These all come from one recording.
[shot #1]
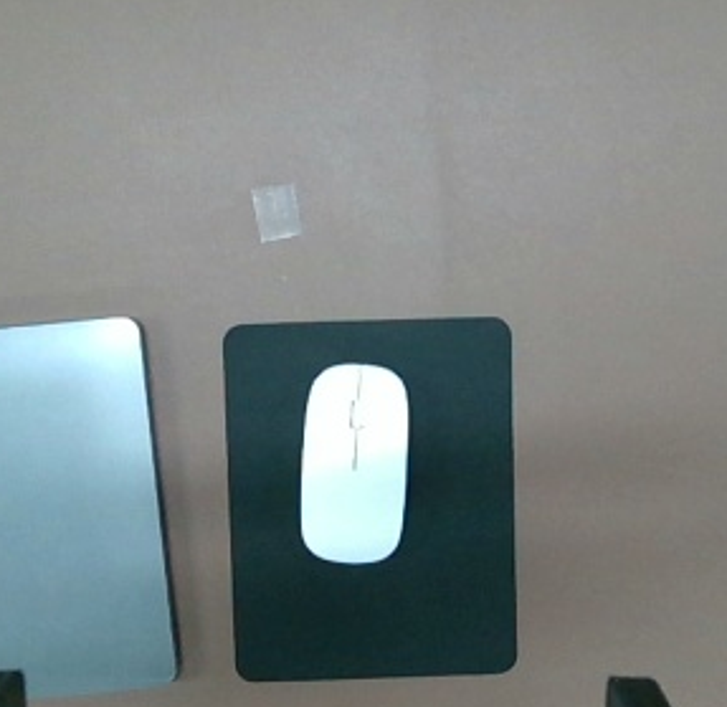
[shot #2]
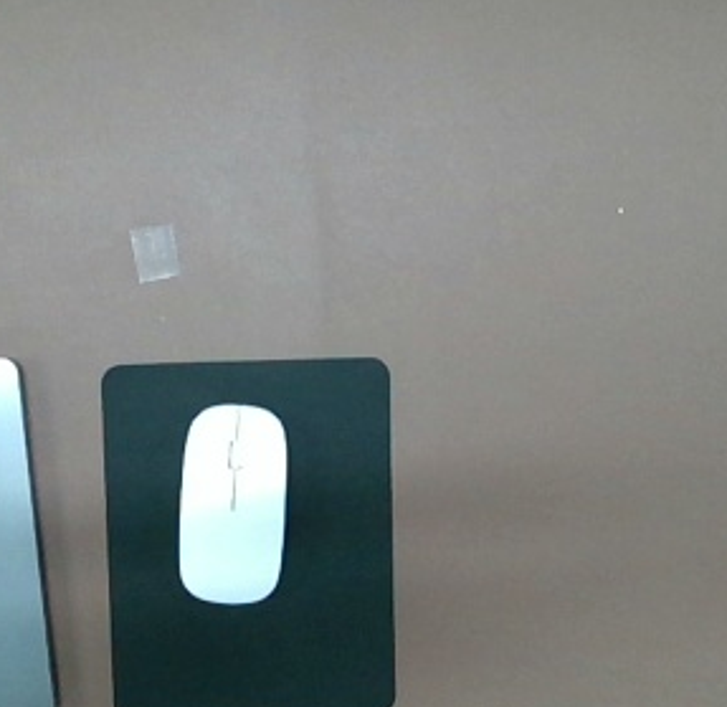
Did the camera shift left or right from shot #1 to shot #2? right
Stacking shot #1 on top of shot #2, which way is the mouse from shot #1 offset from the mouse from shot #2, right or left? right
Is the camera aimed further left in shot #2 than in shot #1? no
